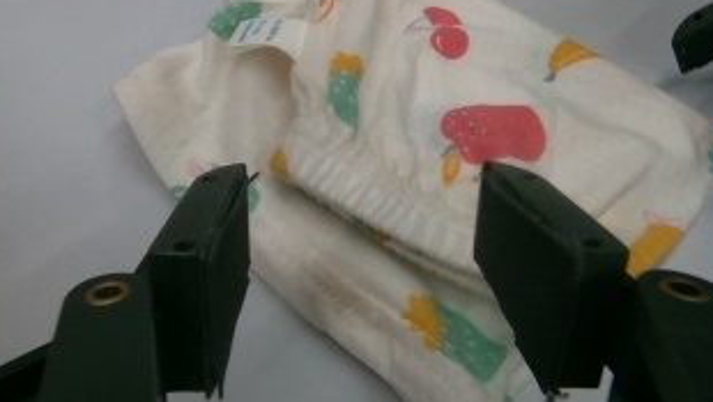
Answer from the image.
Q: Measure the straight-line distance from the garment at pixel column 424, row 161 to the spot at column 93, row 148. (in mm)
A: 114mm.
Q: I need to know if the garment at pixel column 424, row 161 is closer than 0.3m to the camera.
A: Yes.
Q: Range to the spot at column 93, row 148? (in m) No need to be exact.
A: 0.17m.
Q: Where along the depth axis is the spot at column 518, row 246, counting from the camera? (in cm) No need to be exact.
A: 9cm.
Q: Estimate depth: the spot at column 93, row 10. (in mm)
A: 198mm.
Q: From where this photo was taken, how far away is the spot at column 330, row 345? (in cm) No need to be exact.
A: 15cm.
